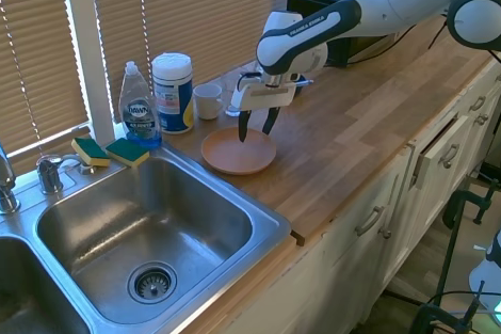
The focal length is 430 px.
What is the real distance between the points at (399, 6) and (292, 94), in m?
0.435
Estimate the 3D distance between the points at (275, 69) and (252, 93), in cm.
15.4
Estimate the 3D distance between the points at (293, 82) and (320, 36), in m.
0.297
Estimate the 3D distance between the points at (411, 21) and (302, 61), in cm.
23.5
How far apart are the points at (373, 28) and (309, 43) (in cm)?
12.2
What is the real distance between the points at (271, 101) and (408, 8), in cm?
44.2
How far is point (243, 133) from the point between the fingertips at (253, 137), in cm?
5.6
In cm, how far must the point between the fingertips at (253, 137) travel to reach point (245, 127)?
6.6
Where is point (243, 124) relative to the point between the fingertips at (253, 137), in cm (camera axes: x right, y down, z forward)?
-3.1, -3.7, -5.6
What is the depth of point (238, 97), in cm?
105.6
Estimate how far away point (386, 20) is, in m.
0.792
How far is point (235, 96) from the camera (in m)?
1.064
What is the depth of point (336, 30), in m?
0.821
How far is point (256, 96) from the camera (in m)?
1.079
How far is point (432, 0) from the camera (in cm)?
73.5
